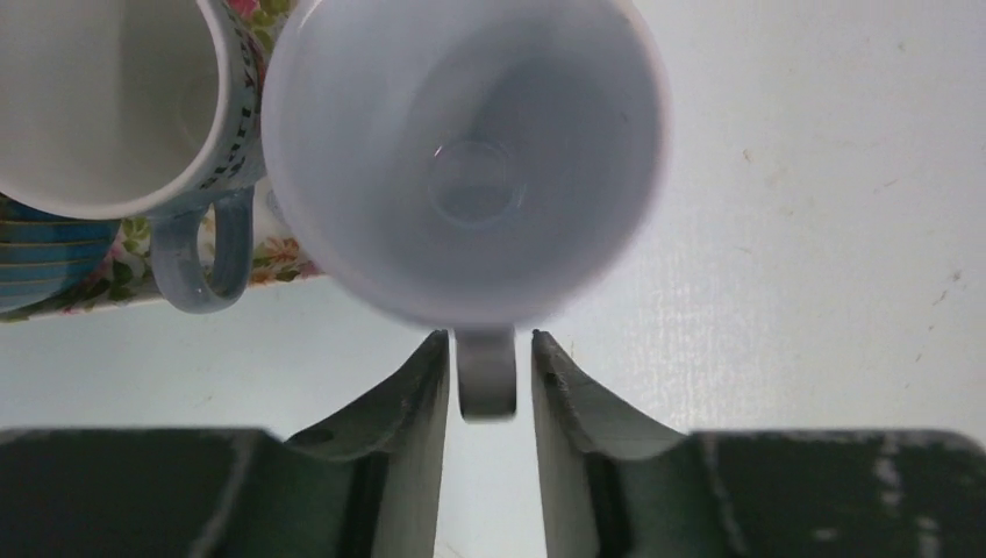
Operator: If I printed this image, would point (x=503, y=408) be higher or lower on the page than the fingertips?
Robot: Lower
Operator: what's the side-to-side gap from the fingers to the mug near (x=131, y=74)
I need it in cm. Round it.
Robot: Left by 12 cm
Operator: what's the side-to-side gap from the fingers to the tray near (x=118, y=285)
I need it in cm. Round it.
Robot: Left by 15 cm
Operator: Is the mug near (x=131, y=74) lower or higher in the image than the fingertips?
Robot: Higher
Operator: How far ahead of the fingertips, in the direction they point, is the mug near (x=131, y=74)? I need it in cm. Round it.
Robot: 8 cm
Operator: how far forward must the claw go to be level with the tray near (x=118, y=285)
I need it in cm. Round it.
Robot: 5 cm
